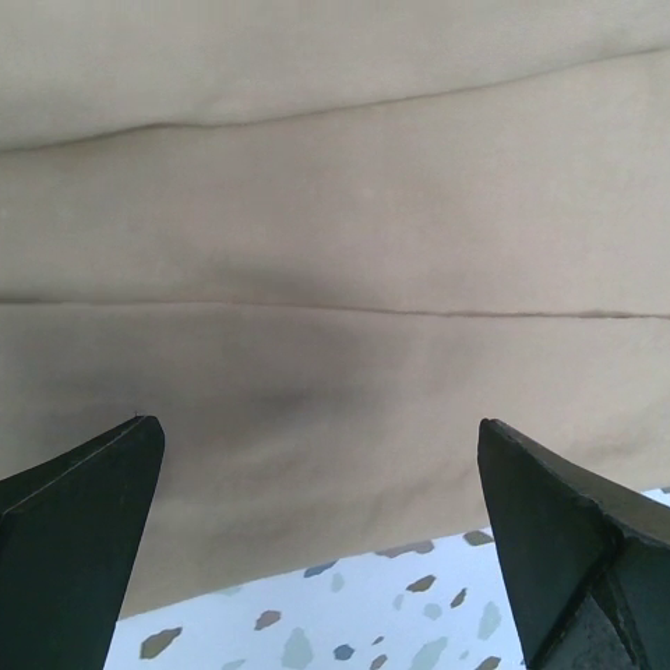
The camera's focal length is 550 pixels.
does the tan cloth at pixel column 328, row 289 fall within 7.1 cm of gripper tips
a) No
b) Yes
b)
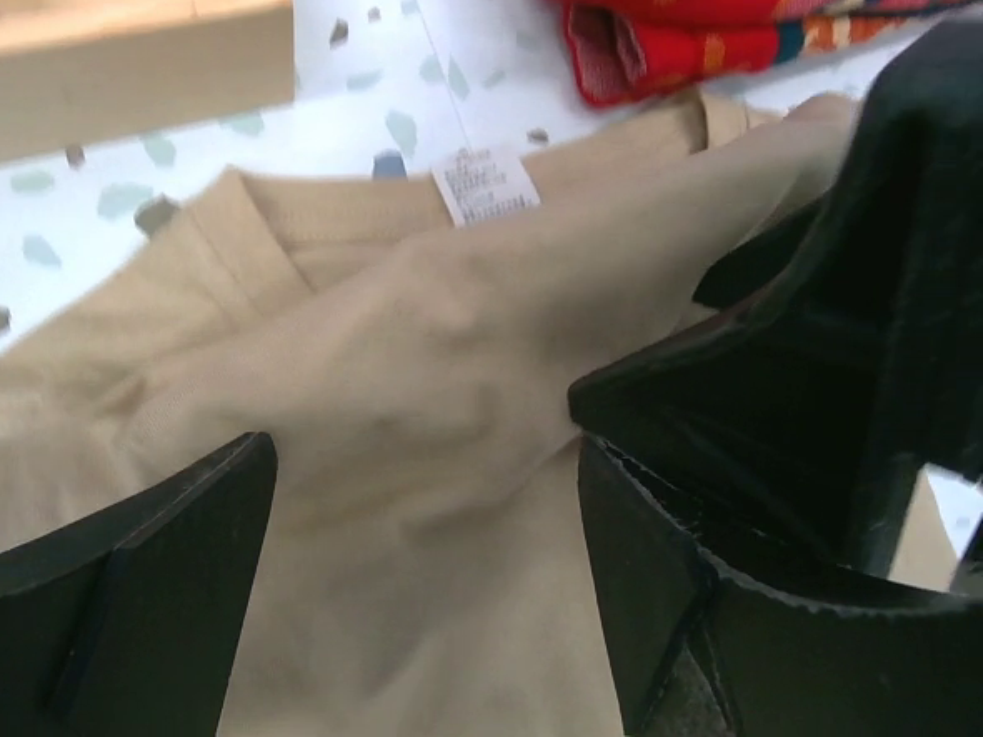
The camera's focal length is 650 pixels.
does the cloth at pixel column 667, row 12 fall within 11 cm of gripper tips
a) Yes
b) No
b)
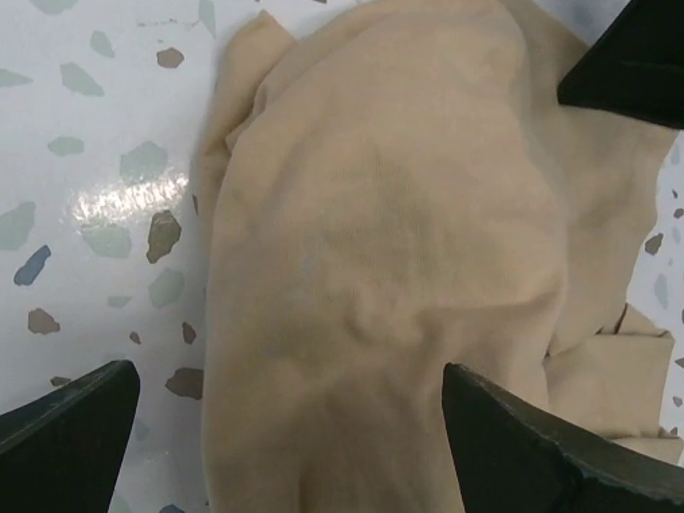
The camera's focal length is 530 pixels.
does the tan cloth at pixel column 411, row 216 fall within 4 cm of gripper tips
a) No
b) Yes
a)
